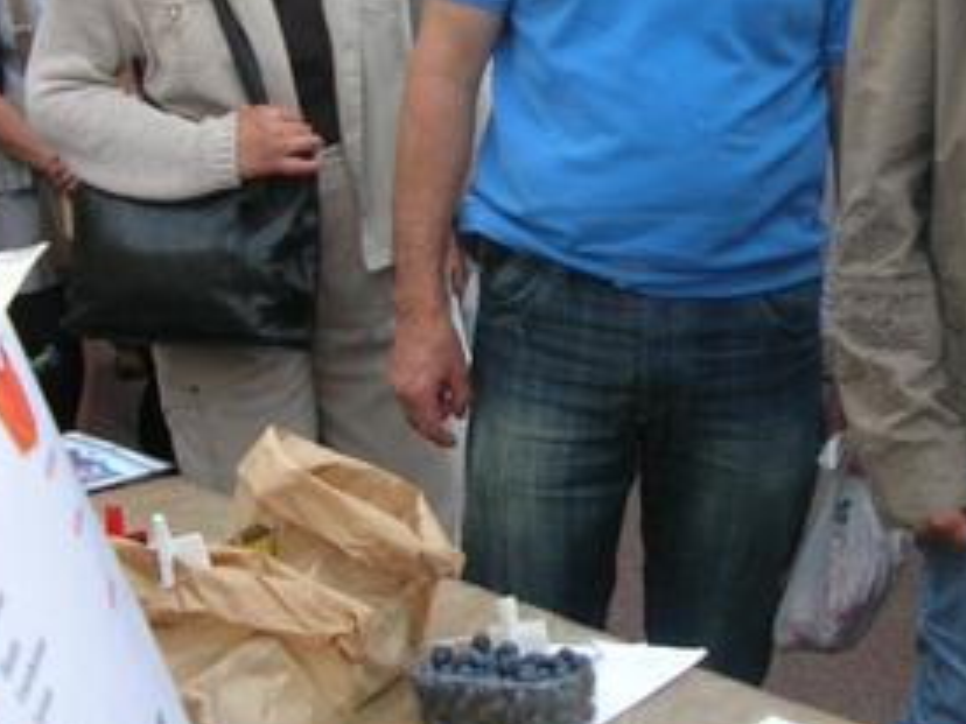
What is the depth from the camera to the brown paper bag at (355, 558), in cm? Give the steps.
Edge pixels: (249, 450), (423, 641)
True span across the line of sight ≈ 19.0 cm
Span in pixels = √((423 - 249)² + (641 - 450)²) = 258 px
Focal length ≈ 2260 px
Distance = focal length · true span / span in pixels = 2260 · 19.0 / 258 = 166.4 cm
